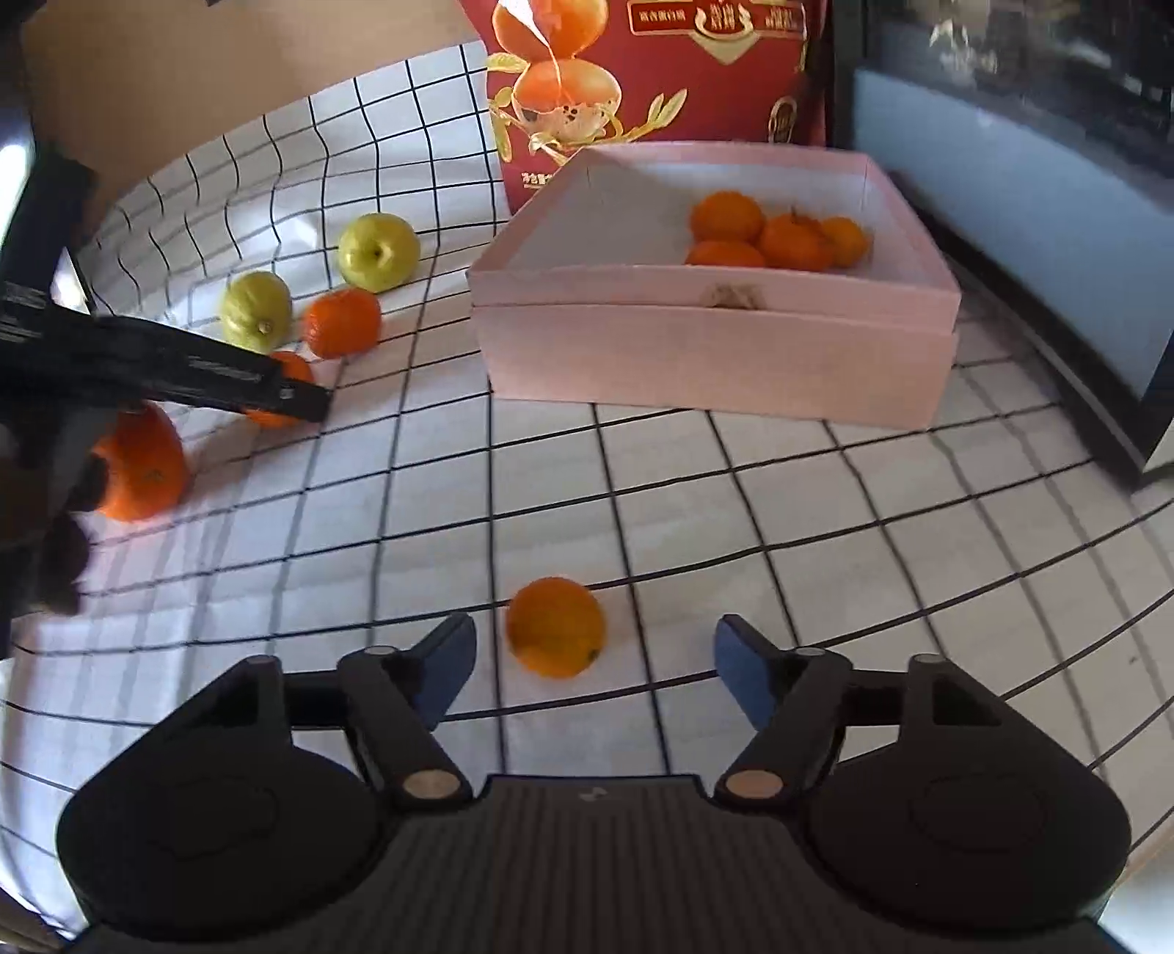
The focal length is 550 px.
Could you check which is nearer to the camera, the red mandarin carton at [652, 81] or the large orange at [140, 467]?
The large orange.
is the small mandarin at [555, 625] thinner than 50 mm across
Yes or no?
Yes.
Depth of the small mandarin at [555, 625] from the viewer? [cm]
14.9 cm.
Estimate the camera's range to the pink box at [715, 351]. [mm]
203 mm.
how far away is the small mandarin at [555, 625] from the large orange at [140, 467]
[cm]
23.4 cm.
